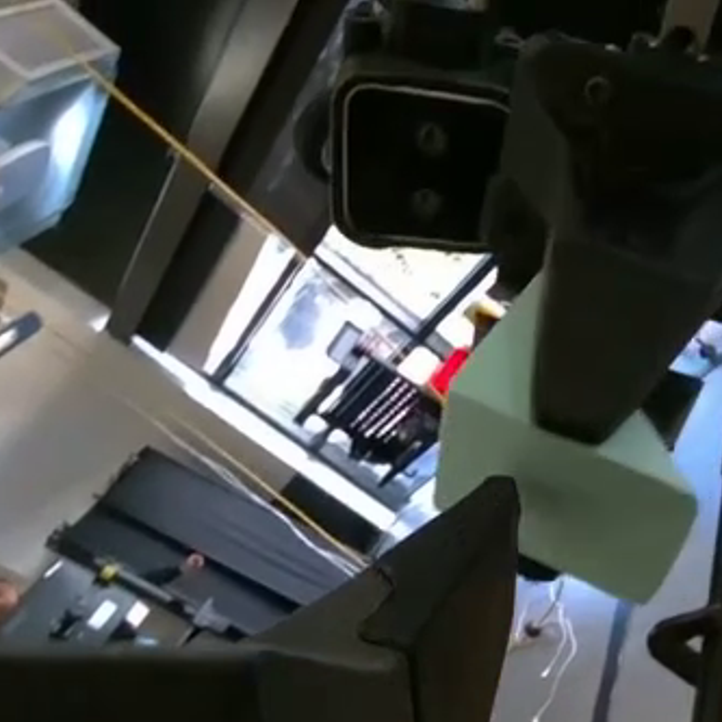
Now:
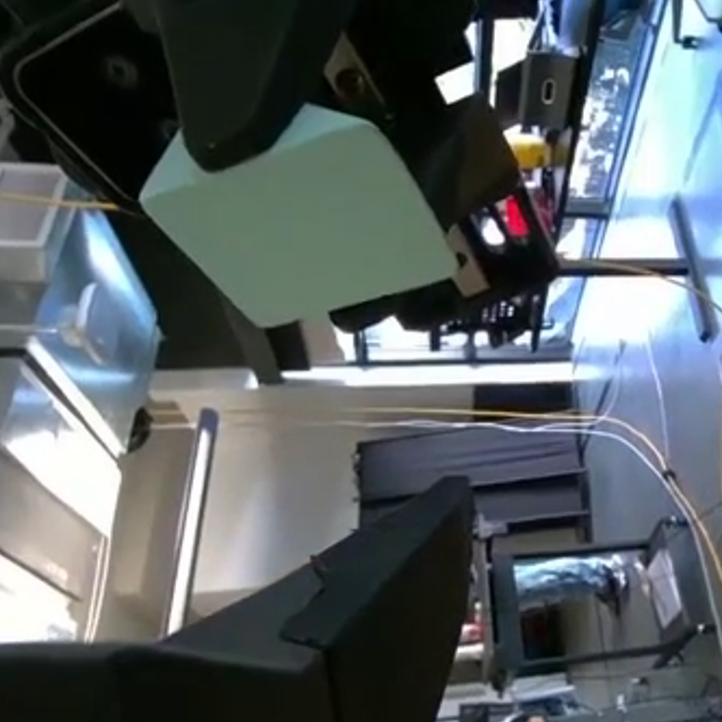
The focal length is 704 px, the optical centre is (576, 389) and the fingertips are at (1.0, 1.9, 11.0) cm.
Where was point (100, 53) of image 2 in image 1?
[429, 116]
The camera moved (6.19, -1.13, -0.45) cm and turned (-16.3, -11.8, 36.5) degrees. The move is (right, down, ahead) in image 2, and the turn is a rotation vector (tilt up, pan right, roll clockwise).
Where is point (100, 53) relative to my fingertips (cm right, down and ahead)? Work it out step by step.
Same point in image 1: (429, 116)
Lens distortion: small
With the camera's turn undone = (429, 116) rotated by (16.3, 11.8, -36.5) degrees = (348, 4)
Shift in x = 348 - 100 = 248 px
Pixels from centre = 348 - 576 = -228 px
Depth = (focal length · move right - pixels from centre · move ahead) / shift = (704 · 6.19 - (-228) · (-0.45)) / 248 = (4357.76 - 102.6) / 248 = 4255.16 / 248 = 17.2 cm
Right of the camera ≈ -11.8 cm
Down from the camera ≈ -8.3 cm
Offset = (right, down, depth) - fingertips = (-11.8, -8.3, 17.2) - (1.0, 1.9, 11.0) = (-12.8, -10.2, 6.2) cm
Would closing now pinch that exact spot? no
